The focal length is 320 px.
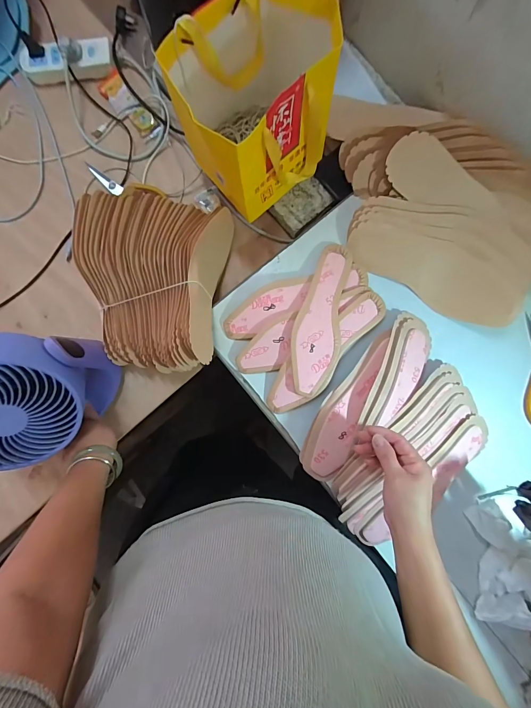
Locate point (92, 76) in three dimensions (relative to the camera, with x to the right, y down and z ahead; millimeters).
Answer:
(-325, -520, 607)

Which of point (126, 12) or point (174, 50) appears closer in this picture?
point (174, 50)

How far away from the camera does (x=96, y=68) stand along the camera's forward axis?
23.66 inches

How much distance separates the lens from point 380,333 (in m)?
0.516

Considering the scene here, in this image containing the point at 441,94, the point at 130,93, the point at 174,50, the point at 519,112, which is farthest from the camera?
the point at 130,93

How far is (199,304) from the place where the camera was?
0.495 metres

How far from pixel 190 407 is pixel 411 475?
3.233 feet

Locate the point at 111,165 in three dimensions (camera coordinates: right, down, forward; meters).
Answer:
(-0.286, -0.351, 0.603)

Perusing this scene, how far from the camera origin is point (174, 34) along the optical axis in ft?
1.234

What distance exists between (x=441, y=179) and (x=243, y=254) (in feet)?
1.093

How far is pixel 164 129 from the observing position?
0.593 metres

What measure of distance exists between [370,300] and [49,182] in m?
0.630

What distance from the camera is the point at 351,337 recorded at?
1.702 ft

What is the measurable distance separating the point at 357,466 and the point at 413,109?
593 millimetres

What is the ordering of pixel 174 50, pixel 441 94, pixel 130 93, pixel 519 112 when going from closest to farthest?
pixel 174 50
pixel 519 112
pixel 441 94
pixel 130 93

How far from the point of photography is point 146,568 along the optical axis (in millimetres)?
328

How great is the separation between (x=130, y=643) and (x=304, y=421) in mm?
346

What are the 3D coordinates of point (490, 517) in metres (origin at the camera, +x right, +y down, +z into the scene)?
(0.349, 0.253, 0.501)

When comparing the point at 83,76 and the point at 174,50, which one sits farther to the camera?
the point at 83,76

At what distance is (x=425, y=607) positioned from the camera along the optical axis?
352 mm

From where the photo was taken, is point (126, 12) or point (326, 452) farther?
point (126, 12)

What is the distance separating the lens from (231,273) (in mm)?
595

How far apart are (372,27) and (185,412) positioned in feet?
3.797
